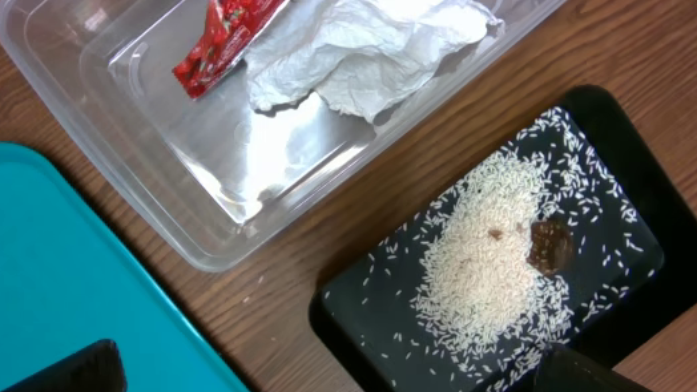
Q: Is the gap between the camera and the point at <366, 136> smaller than 60 centimetres?
A: yes
Q: Is the gap between the camera and the point at <442, 144> smaller than 60 centimetres?
A: yes
Q: Is the gap between the camera and the point at <369, 390> smaller than 19 centimetres?
A: no
Q: Is the gap between the camera and the point at <458, 132> smaller than 20 centimetres?
A: no
Q: Is the gap between the camera and the point at <198, 28> smaller than 20 centimetres?
A: no
Q: Is the gap between the camera and the point at <696, 185> smaller than 20 centimetres?
A: no
Q: What's the straight distance from the point at <375, 319> over to the point at <442, 144>? Give it in cm. Just the number.
A: 15.0
